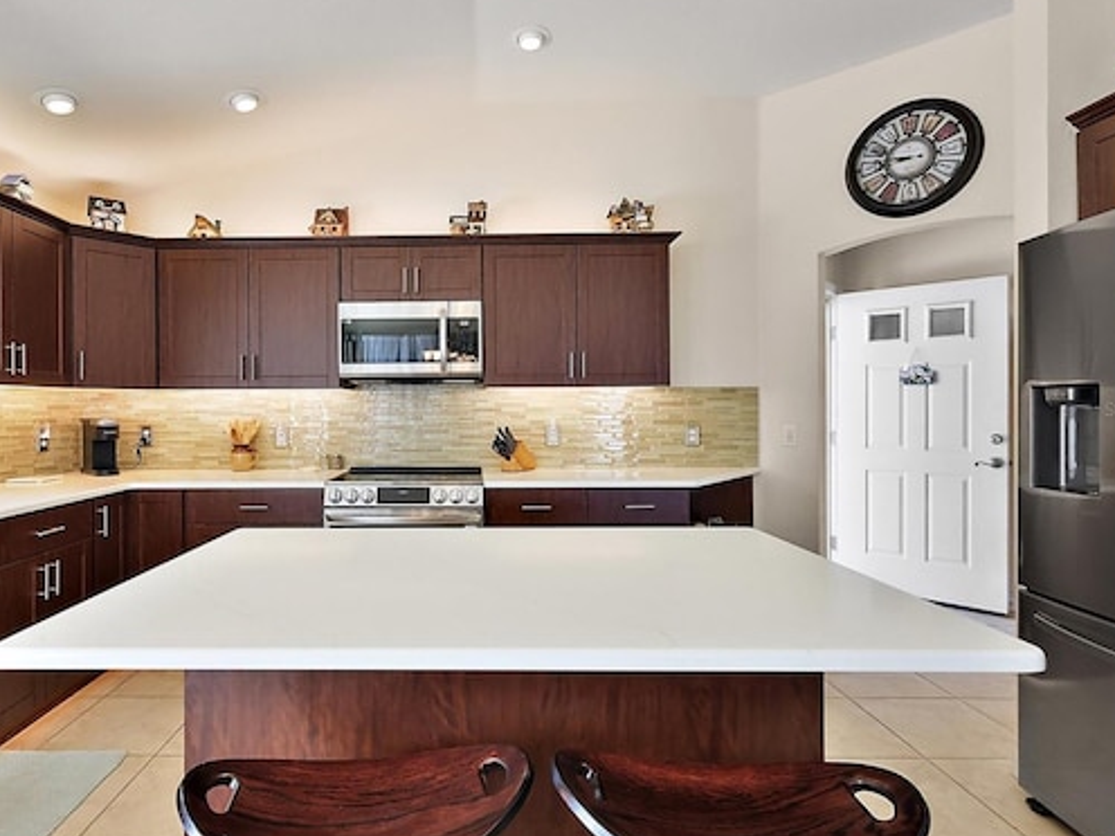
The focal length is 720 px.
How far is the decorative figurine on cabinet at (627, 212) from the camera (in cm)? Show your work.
Edge pixels: (606, 215), (653, 215)
Actual span ≈ 27.3 cm
Span in the image = 653 − 606 = 47 px
Distance = focal length × actual span / span in the image = 720 × 27.3 / 47 = 418.2 cm
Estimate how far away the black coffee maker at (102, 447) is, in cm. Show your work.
Edge pixels: (100, 419), (100, 475)
Actual span ≈ 31.9 cm
Span in the image = 475 − 419 = 56 px
Distance = focal length × actual span / span in the image = 720 × 31.9 / 56 = 410.1 cm
